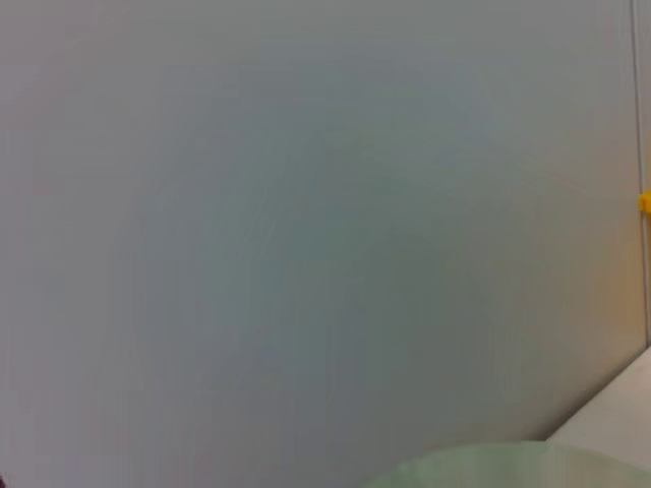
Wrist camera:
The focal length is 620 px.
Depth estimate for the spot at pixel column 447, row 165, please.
Roughly 310mm.

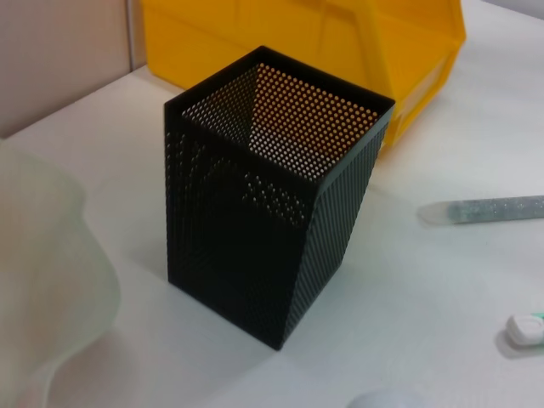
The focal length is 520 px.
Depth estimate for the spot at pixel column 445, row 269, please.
Roughly 301mm.

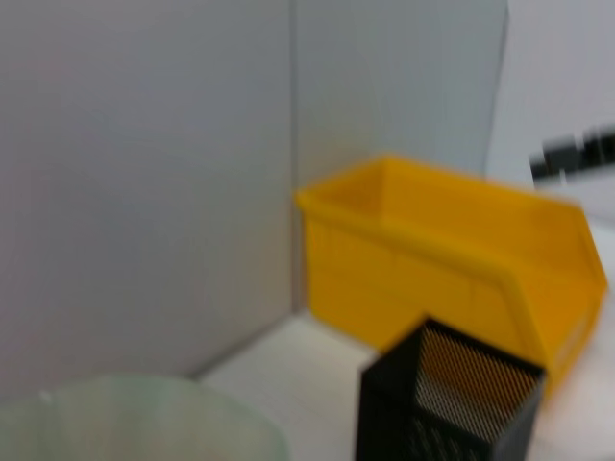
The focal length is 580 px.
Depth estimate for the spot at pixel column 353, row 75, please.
Roughly 502mm.

